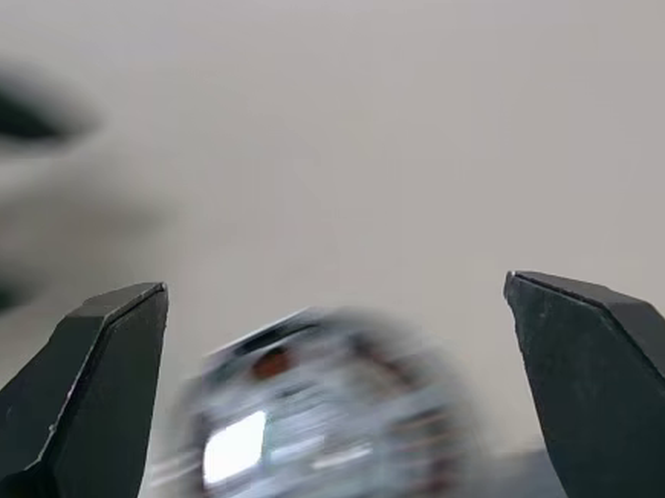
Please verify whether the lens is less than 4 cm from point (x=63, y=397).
No
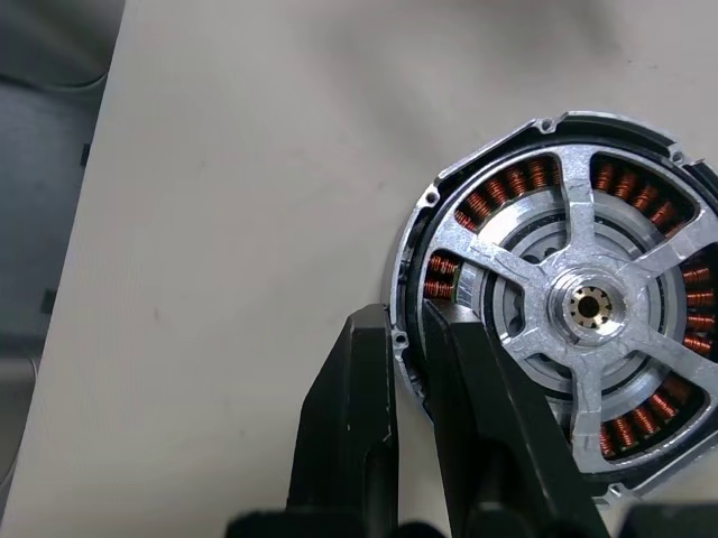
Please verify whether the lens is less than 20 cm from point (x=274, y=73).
Yes
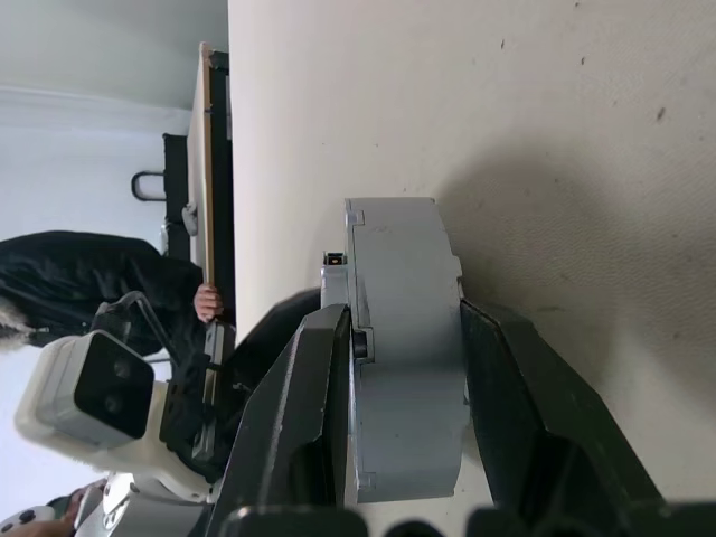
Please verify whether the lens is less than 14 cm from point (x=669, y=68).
Yes
